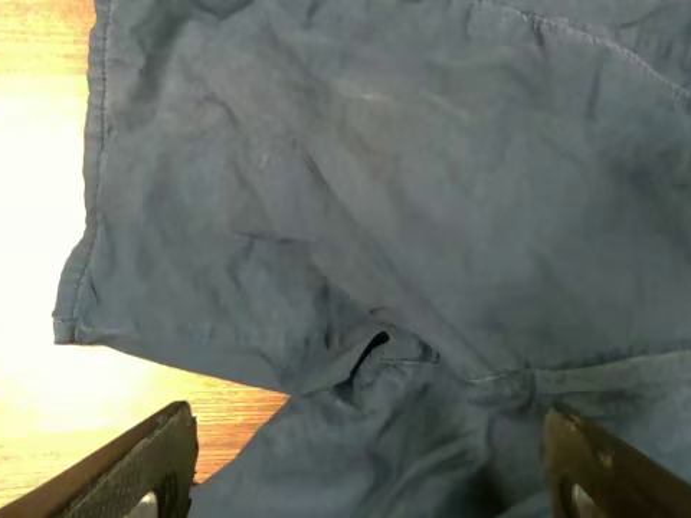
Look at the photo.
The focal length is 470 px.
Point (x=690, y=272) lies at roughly 30.6 cm from the camera.
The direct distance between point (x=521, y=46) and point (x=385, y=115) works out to 11.6 cm.
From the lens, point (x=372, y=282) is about 28.6 cm away.
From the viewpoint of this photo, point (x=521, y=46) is 32.3 cm away.
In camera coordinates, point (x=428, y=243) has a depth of 29.2 cm.
